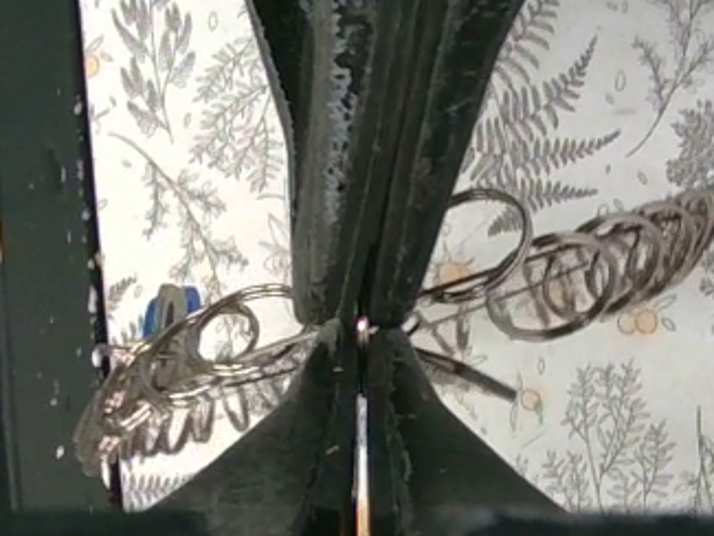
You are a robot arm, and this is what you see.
For this image, determine the depth of the point at column 556, row 56. Answer: 16.3in
From this vantage point, how far off is the point at column 86, row 84? Answer: 17.2in
Tell me the distance from the camera to the point at column 190, row 93. Answer: 16.9in
Does the gap between the lens and the point at column 192, row 154 exceed 40in? Return a boolean. Answer: false
Guess how far the point at column 385, row 9 is from the lens. Answer: 4.2in
What distance separates the point at column 664, row 25 from the camera? Answer: 16.2in
In three-dimensional space, how far apart are the point at column 190, row 93 and the point at column 664, row 25? Answer: 8.4in
